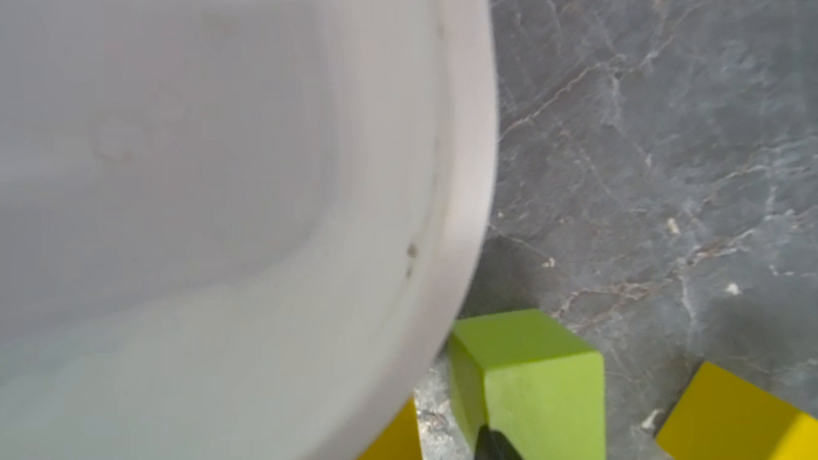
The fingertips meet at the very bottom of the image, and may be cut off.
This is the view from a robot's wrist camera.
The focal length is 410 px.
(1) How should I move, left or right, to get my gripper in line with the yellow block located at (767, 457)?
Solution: Right
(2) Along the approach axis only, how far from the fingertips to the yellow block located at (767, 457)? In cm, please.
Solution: 0.7 cm
